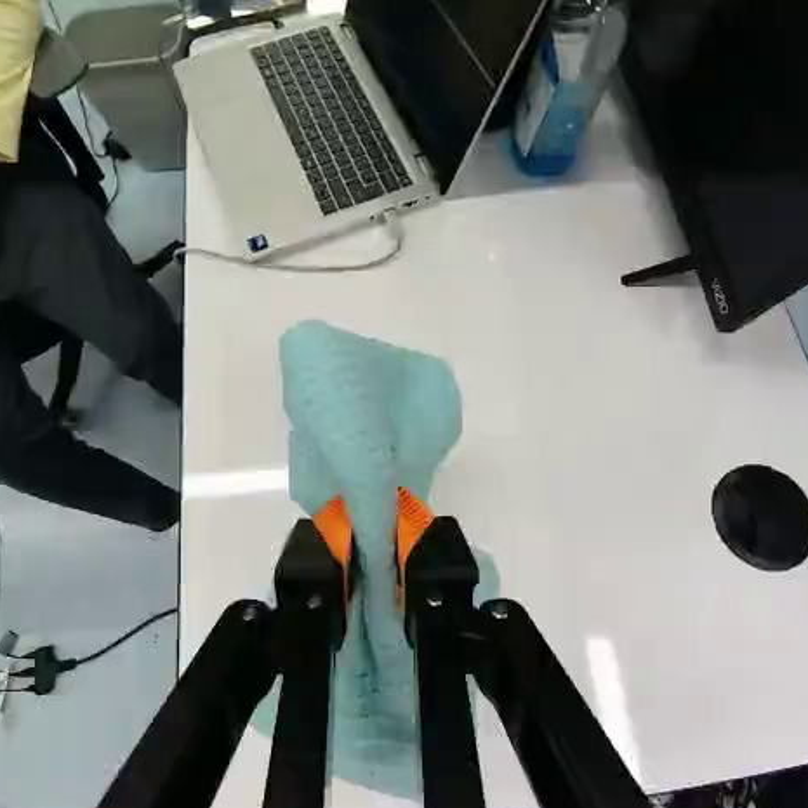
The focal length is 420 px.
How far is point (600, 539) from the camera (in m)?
0.349
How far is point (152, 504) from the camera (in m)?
0.937
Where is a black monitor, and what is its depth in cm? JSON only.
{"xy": [763, 150], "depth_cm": 29.8}
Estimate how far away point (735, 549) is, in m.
0.342
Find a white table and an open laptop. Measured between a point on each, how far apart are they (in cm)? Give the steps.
White table: pixel (607, 402), depth ~ 38.3 cm
Open laptop: pixel (329, 124), depth ~ 46.8 cm
Difference in the image plane ~ 41.8 cm
Depth difference = 46.8 - 38.3 = 8.5 cm
Straight-line distance = sqrt(difference in the image plane**2 + depth difference**2) = sqrt(41.8**2 + 8.5**2) = 42.7 cm
